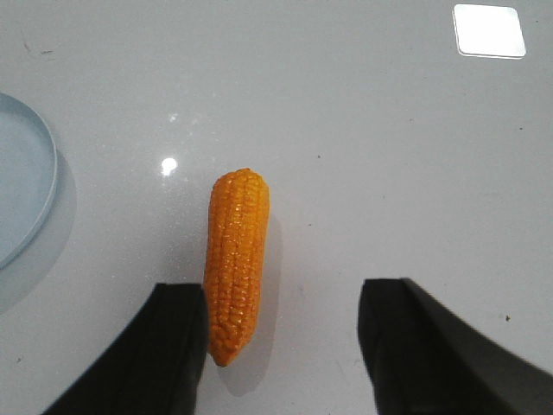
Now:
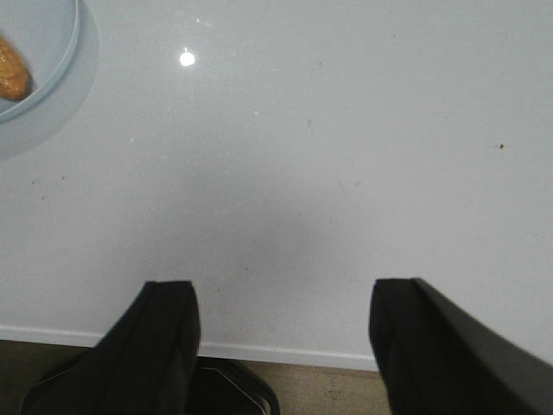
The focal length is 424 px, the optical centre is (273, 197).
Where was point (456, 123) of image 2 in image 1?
[456, 291]
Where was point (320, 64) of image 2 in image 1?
[309, 225]
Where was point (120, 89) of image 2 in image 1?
[94, 253]
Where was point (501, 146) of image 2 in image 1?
[507, 318]
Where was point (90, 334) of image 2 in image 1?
out of view
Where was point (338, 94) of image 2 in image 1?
[330, 258]
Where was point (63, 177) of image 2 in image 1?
[18, 360]
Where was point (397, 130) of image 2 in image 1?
hidden
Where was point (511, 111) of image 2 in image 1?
[511, 278]
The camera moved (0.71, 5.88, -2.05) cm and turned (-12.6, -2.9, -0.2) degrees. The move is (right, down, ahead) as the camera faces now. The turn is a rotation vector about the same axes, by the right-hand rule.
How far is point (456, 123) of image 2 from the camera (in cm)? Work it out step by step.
Match in image 1: (456, 291)
Lens distortion: small
With the camera's turn undone = (456, 291) rotated by (12.6, 2.9, 0.2) degrees = (477, 198)
Parallax in y = 198 - 123 = 75 px
Pixels from centre = 198 - 197 = 1 px
Depth = (focal length * move down - pixels from centre * move ahead) / parallax = (424 * 5.88 - 1 * (-2.05)) / 75 = (2493.12 - (-2.05)) / 75 = 2495.17 / 75 = 33.3 cm
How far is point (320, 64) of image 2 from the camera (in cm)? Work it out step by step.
Match in image 1: (309, 225)
Lens distortion: small
With the camera's turn undone = (309, 225) rotated by (12.6, 2.9, 0.2) degrees = (331, 131)
Parallax in y = 131 - 64 = 67 px
Pixels from centre = 131 - 197 = -66 px
Depth = (focal length * move down - pixels from centre * move ahead) / parallax = (424 * 5.88 - (-66) * (-2.05)) / 67 = (2493.12 - 135.3) / 67 = 2357.82 / 67 = 35.2 cm
